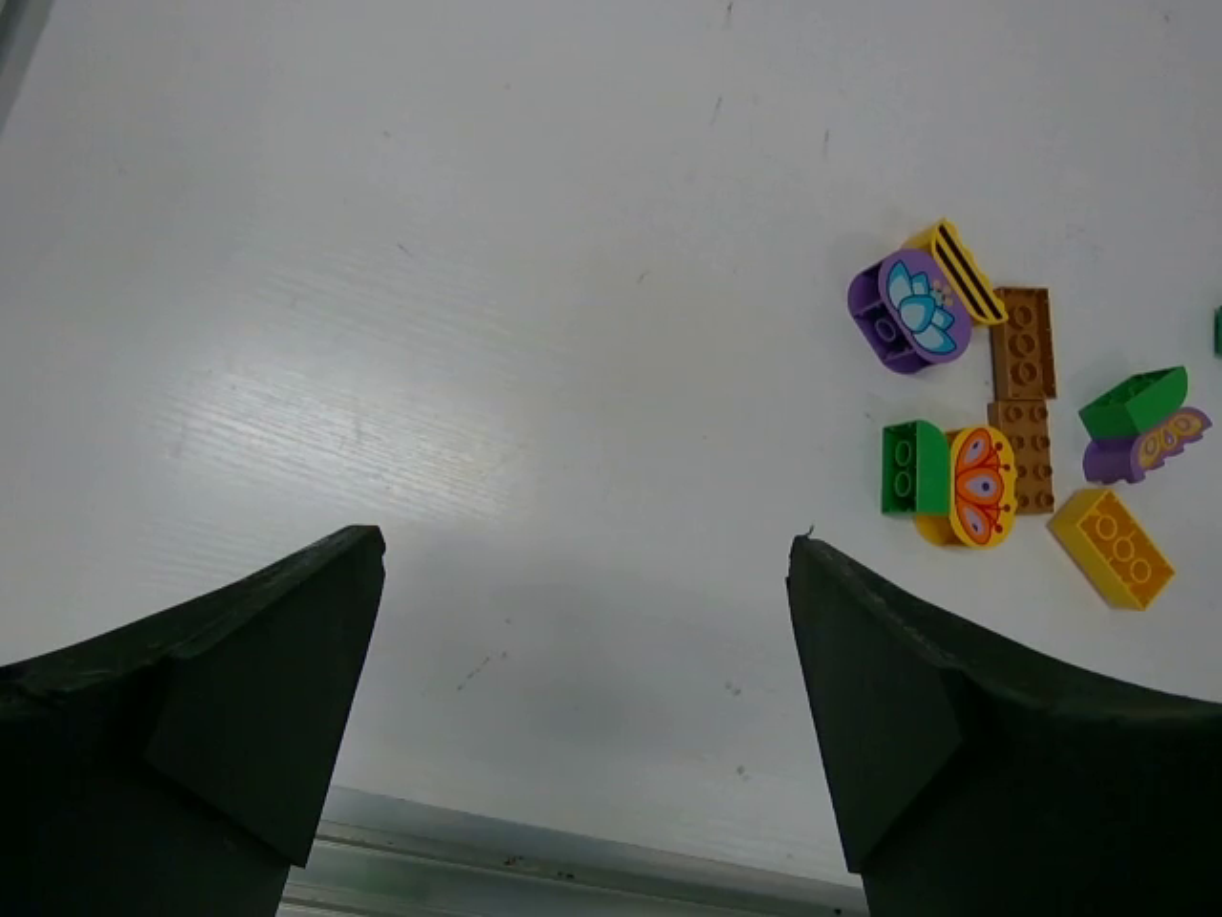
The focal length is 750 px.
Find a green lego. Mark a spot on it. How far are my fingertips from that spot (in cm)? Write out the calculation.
Where the fingertips would meet: at (580, 549), depth: about 14.9 cm
Green lego: at (913, 447), depth: about 37.9 cm
Forward = object depth - fingertip depth = 37.9 - 14.9 = 23.0 cm
Right of the fingertips: about 15.9 cm
Down from the fingertips: about -2.5 cm
Straight-line distance = sqrt(forward^2 + right^2 + down^2) = sqrt(23.0^2 + 15.9^2 + (-2.5)^2) = 28.1 cm
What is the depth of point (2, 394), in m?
0.313
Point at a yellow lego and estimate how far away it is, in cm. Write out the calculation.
Pixel: (1093, 526)
Edges: (1071, 497), (1152, 601)
Apparent size = sqrt((1152 - 1071)^2 + (601 - 497)^2) = 132 px
Actual size: about 7.0 cm
Depth = focal length * actual size / apparent size = 750 * 7.0 / 132 = 39.8 cm
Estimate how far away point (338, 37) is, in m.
0.355
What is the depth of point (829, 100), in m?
0.411
